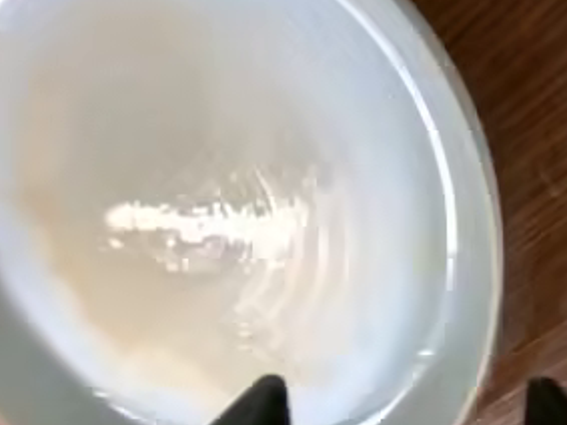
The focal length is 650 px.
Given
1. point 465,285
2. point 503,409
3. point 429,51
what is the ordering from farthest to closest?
point 503,409 > point 465,285 > point 429,51

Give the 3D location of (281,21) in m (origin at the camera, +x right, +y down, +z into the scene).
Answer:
(0.000, -0.047, 0.159)

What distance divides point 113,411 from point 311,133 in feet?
0.39

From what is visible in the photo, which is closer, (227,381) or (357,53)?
(357,53)

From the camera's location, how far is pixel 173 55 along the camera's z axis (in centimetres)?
17.7

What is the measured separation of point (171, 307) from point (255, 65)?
81 millimetres

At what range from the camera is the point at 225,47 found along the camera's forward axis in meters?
0.17

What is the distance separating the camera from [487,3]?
0.15 meters

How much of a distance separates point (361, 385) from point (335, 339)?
0.051ft

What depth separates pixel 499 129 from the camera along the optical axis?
0.16 metres

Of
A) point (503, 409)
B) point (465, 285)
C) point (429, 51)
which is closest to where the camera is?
point (429, 51)

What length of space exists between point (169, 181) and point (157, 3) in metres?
0.05

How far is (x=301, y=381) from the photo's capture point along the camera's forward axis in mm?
196

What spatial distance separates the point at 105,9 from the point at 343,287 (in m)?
0.10

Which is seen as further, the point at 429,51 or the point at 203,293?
the point at 203,293

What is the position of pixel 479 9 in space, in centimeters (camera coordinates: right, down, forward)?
(4.9, -5.1, 15.4)

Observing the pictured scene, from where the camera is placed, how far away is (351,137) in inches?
6.43

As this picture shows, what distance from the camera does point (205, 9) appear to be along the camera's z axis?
0.17m

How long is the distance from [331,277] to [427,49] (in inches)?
2.81

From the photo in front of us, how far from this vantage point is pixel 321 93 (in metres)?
0.16

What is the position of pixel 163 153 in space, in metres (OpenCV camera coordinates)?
(-0.032, -0.017, 0.190)

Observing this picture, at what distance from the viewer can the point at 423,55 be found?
0.14 meters

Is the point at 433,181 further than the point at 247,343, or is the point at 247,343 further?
the point at 247,343
